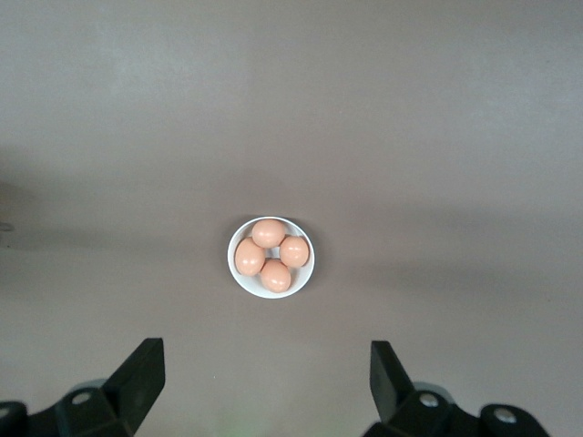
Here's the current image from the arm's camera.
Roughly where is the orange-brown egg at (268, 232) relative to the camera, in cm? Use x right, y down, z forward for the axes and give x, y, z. (-3.4, 1.7, 46.6)
